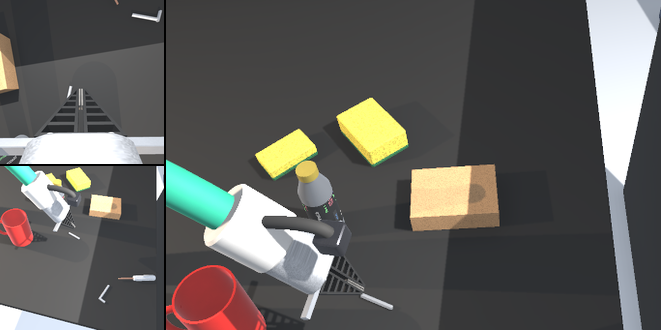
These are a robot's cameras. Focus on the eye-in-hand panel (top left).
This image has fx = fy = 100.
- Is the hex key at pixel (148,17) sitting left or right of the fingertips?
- Right.
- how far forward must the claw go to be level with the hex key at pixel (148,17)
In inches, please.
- 6.5 inches.
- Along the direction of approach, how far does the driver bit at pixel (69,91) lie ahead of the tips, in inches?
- 3.4 inches.
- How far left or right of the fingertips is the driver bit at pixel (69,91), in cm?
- Left: 2.5 centimeters.
